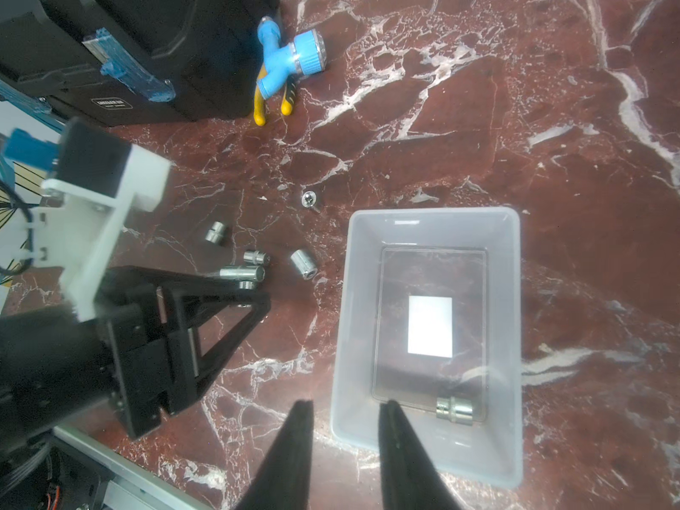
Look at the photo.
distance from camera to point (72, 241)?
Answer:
~0.15 m
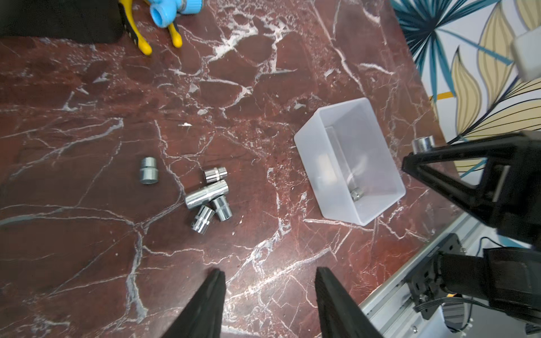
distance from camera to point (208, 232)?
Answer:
~0.22 m
